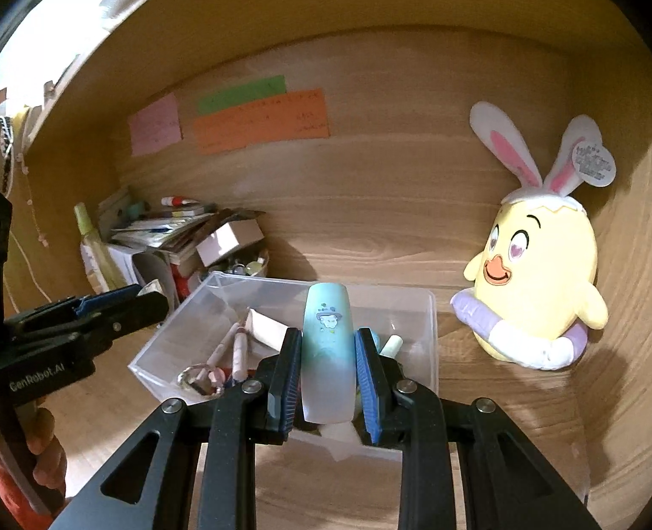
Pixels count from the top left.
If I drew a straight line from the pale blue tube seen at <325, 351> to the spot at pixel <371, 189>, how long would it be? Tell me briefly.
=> ~25.1 centimeters
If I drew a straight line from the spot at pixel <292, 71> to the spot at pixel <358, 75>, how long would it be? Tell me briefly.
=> ~8.1 centimeters
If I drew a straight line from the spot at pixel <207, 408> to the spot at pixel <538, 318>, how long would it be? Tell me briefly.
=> ~23.7 centimeters
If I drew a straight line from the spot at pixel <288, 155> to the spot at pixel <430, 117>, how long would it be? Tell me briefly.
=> ~18.4 centimeters
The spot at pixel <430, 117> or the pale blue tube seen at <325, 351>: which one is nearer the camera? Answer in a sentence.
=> The pale blue tube seen at <325, 351> is nearer.
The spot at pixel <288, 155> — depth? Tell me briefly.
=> Looks like 32.1 centimeters.
